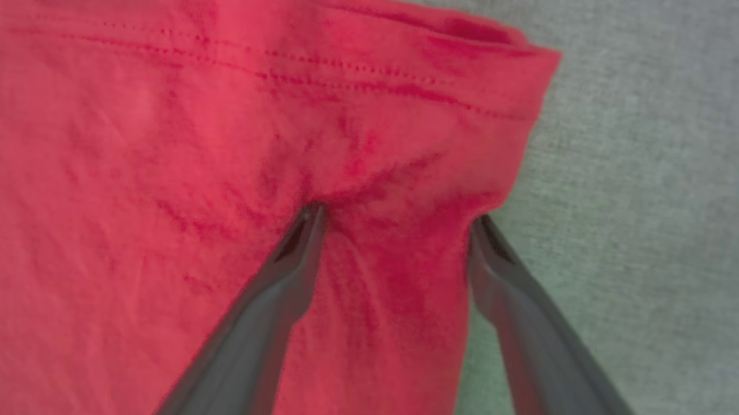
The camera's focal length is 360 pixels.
I'd like the distance from the camera to the spot at (576, 59).
A. 9.6 cm
B. 22.2 cm
C. 14.6 cm
A.
the depth at the spot at (418, 323)?
A. 2.9 cm
B. 5.5 cm
C. 10.6 cm
D. 20.3 cm
C.
From where this photo was taken, how far away is the spot at (605, 297)?
A. 10.4 cm
B. 4.8 cm
A.
Find the depth of the spot at (337, 382).
A. 11.6 cm
B. 18.9 cm
C. 31.0 cm
A.
Could you figure out which of the spot at (494, 262) and the spot at (676, 408) is farther away?
A. the spot at (494, 262)
B. the spot at (676, 408)
B.
